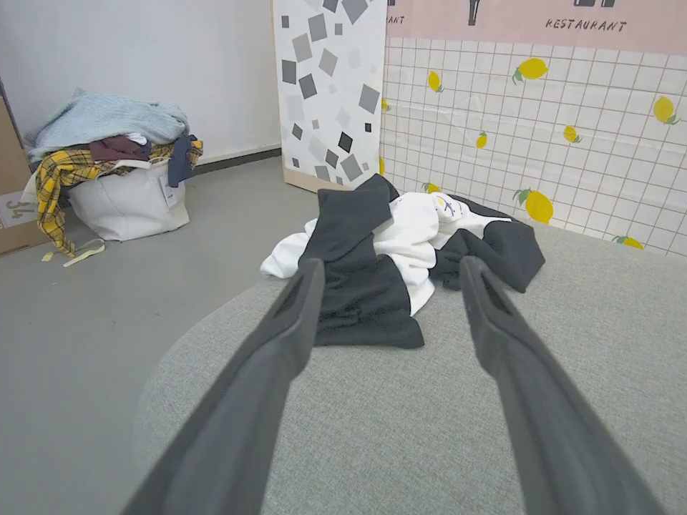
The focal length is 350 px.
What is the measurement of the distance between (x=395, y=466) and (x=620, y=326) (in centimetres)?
24.0

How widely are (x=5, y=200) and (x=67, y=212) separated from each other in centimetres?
22.2

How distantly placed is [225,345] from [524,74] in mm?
958

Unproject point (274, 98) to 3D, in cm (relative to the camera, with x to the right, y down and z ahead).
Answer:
(-37.4, -86.7, 190.7)

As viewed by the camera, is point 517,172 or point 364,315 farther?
point 517,172

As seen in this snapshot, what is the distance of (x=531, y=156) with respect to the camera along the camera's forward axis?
0.916 metres

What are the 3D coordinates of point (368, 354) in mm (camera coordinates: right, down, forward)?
(21, 81, 293)

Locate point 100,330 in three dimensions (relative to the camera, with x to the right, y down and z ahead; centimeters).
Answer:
(-56.8, 17.2, 86.8)

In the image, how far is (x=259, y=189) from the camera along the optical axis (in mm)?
1621

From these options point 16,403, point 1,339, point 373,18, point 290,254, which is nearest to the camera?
point 290,254

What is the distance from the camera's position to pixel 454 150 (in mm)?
1061

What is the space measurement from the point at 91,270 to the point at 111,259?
6.7cm

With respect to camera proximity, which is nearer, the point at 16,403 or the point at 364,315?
the point at 364,315

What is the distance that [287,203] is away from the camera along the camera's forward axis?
1.488 meters

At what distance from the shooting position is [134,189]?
1.138m

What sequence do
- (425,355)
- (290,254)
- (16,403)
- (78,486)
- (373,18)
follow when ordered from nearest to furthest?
(425,355) → (290,254) → (78,486) → (16,403) → (373,18)

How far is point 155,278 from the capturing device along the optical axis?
1.044 m

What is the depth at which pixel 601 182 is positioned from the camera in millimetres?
827

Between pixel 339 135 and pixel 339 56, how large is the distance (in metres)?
0.272

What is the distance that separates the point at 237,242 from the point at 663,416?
3.833 ft

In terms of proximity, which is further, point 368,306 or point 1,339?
point 1,339

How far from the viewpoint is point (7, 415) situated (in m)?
0.678

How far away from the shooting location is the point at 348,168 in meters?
1.372
